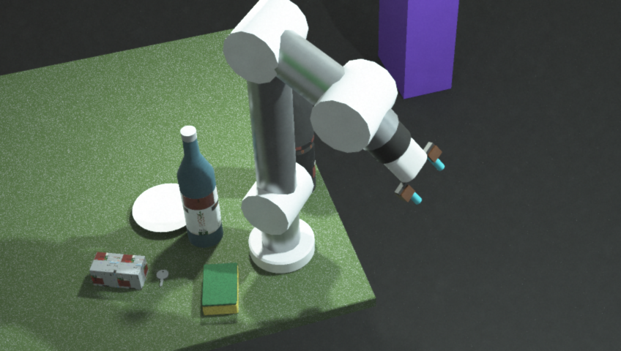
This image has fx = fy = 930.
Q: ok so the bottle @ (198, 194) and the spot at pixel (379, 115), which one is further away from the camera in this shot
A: The bottle @ (198, 194)
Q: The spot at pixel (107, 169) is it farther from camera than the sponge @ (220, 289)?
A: Yep
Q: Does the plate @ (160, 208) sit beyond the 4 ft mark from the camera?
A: Yep
